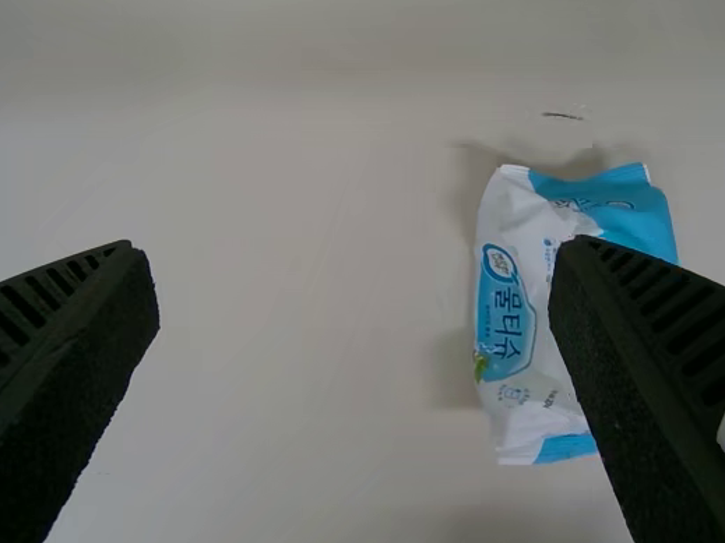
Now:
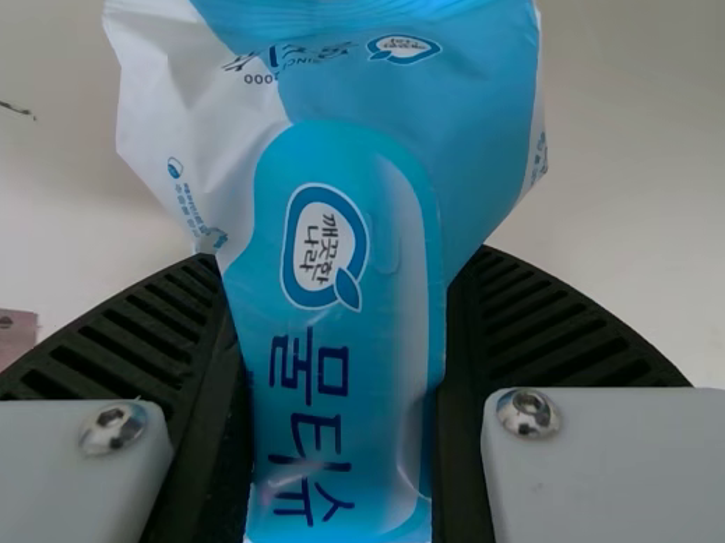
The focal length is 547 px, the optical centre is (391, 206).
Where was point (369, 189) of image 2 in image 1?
out of view
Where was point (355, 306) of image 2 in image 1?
out of view
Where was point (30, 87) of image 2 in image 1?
[578, 102]
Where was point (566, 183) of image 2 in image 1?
out of view
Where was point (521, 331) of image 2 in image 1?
on the gripper
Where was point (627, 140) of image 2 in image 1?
out of view
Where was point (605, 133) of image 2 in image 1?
out of view
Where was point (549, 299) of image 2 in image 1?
on the gripper
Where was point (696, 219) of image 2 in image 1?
out of view
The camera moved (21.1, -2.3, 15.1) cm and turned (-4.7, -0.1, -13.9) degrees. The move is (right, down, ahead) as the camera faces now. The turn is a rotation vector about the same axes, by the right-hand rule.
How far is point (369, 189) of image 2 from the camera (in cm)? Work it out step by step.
Match in image 1: out of view, so can't triangulate
Depth by eye ≈ 8.1 cm
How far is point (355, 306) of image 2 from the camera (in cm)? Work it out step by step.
Match in image 1: out of view, so can't triangulate
Depth by eye ≈ 8.3 cm
